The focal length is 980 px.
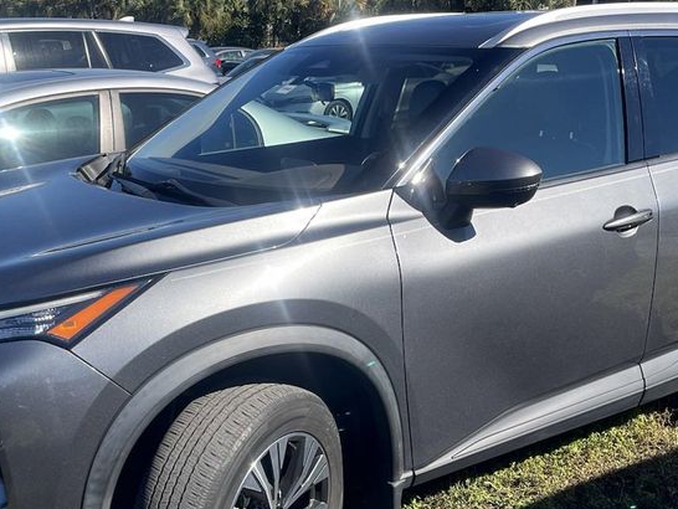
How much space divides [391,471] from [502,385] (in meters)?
0.50

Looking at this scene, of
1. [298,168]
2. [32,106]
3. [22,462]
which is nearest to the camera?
[22,462]

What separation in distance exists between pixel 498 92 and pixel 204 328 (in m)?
1.38

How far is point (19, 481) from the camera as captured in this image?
93.1 inches

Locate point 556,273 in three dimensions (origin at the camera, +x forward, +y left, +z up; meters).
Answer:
(3.32, -0.73, -0.07)

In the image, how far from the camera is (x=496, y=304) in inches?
125

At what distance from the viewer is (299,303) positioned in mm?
2755

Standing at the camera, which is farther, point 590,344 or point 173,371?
point 590,344

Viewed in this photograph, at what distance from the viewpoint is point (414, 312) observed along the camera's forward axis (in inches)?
117

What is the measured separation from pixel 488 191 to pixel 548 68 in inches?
30.8

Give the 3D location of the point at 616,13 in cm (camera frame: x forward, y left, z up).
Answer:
(384, -106, 92)

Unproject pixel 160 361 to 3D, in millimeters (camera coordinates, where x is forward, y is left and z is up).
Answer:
(2525, 464, -280)

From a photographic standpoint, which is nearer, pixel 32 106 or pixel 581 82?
pixel 581 82

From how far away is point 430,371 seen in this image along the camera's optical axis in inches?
120

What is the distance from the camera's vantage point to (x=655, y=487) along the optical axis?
12.6 ft

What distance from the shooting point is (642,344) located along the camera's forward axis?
3.69 metres

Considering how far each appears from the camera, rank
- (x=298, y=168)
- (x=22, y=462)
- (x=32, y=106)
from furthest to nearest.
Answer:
(x=32, y=106), (x=298, y=168), (x=22, y=462)

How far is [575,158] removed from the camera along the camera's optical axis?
11.7ft

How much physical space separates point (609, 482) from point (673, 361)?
1.77 ft

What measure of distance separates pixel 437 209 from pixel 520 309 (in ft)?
1.52

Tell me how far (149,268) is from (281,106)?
4.93ft

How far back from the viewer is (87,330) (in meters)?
2.46

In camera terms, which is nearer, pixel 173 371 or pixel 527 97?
pixel 173 371
